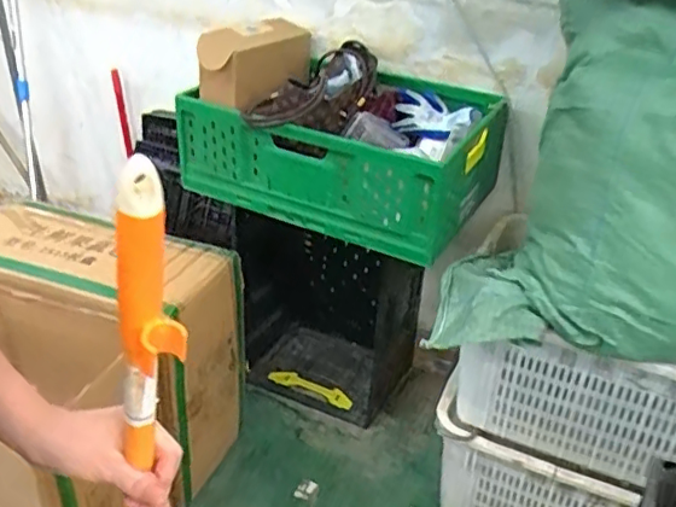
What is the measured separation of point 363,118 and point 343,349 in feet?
2.72

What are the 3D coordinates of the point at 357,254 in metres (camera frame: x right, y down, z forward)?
(0.057, 0.002, 1.939)

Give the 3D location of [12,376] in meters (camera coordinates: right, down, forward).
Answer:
(-0.250, 0.094, 0.518)

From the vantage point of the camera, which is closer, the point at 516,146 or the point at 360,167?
the point at 360,167

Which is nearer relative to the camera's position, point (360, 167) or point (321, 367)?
point (360, 167)

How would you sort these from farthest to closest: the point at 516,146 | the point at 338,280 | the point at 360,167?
the point at 338,280
the point at 516,146
the point at 360,167

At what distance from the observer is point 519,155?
165.6 centimetres

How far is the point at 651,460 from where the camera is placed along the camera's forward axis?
1.14 meters

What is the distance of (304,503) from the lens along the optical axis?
156.8cm

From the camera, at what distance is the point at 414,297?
181.4 centimetres

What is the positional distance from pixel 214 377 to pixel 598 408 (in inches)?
31.64

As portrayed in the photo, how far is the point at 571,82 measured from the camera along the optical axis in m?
1.14

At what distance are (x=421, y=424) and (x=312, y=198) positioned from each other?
0.71 m

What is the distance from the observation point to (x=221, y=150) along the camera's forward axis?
1517 mm

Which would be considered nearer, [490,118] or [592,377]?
[592,377]

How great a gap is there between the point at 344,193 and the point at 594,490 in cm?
71.8

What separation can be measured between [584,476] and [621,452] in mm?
79

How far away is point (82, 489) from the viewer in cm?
108.4

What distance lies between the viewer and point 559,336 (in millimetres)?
1086

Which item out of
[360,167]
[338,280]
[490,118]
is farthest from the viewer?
[338,280]

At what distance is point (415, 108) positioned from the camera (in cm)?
159.8

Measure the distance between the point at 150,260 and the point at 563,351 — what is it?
880 millimetres

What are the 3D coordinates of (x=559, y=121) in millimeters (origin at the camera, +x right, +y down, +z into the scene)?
(394, -235, 1198)
